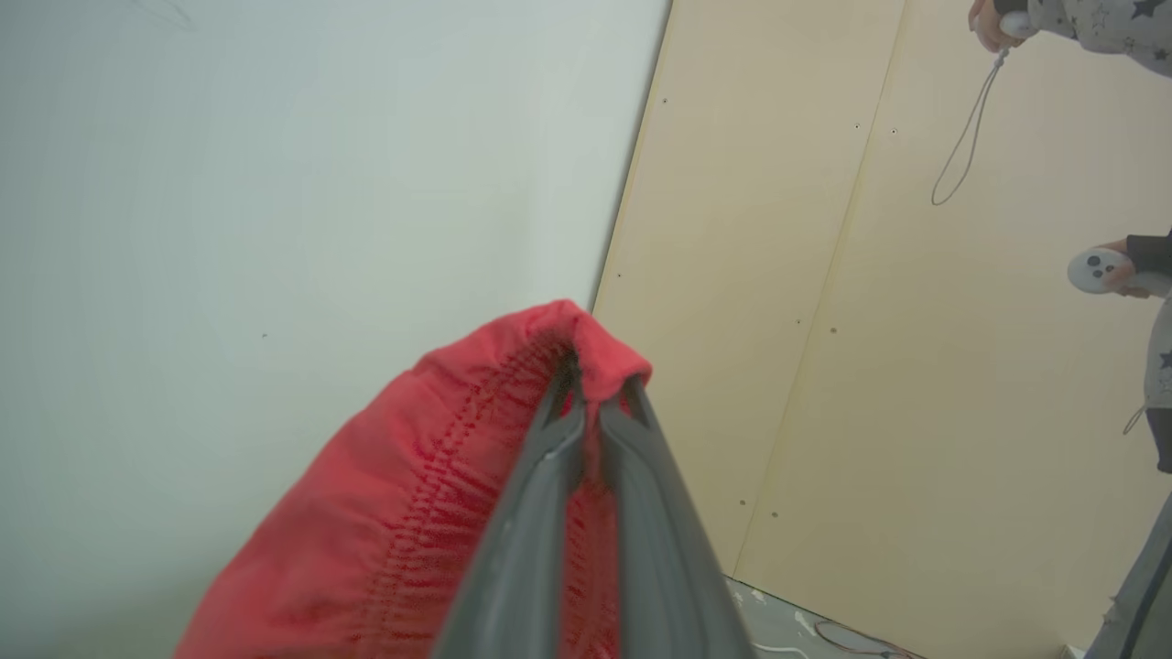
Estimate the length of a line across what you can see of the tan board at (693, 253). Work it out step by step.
Real size: about 46.6 cm
Opposite edges: (615, 233), (820, 287)
Apparent size = sqrt((820 - 615)^2 + (287 - 233)^2) = 212 px
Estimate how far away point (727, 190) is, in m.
0.95
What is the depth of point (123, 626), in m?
0.44
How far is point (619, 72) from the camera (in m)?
0.92
